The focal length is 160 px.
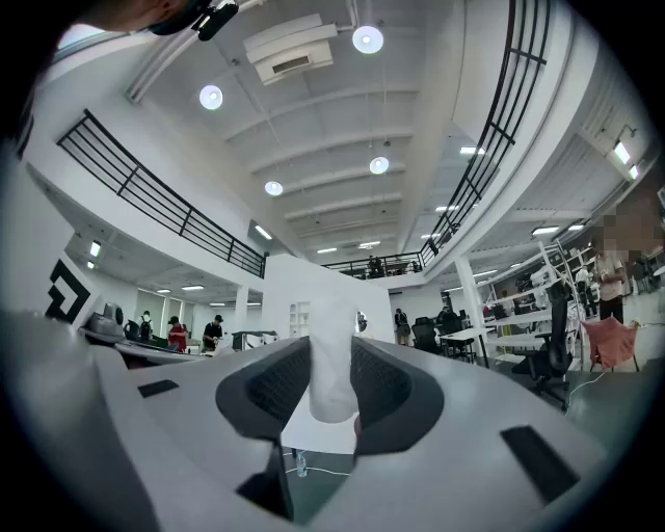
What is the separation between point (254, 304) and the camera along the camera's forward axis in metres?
6.63

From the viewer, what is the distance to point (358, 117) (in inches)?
131.47

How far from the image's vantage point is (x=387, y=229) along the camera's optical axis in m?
8.06

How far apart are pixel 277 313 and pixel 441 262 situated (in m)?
4.90

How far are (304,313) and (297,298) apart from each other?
1.592 ft

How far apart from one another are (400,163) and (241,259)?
6.28 metres

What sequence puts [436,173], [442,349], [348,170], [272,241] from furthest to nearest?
[272,241], [348,170], [436,173], [442,349]

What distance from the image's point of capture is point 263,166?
4.32m

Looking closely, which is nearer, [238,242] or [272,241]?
[238,242]

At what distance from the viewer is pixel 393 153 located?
14.393 ft

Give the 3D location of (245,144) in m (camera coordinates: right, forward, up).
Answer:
(-2.599, 3.683, 3.541)

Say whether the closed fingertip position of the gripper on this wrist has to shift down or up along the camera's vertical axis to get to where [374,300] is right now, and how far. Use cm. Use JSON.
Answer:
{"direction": "down", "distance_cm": 96.3}

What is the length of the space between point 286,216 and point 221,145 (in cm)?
388.7

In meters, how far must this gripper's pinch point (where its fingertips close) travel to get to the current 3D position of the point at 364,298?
4.22

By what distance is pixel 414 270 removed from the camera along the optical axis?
18.918ft

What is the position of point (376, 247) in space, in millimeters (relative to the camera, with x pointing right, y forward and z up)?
(2653, 9210, 917)

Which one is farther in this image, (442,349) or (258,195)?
(258,195)

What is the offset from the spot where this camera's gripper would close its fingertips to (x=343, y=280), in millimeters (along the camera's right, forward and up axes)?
(316, 4331, -432)

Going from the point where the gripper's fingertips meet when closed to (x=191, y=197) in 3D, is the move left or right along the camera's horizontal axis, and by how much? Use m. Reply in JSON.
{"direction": "left", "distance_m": 3.203}

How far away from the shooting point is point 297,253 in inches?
320.90

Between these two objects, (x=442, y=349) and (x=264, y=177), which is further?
(x=264, y=177)

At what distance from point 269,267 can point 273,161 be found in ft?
11.21

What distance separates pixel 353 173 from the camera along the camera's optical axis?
16.392ft

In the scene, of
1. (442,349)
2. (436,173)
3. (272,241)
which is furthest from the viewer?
(272,241)

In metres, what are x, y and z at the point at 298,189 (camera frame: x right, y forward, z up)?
(-1.310, 5.682, 2.847)

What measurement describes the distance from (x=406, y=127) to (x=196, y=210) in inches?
236.89

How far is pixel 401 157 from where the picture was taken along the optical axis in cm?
450.9
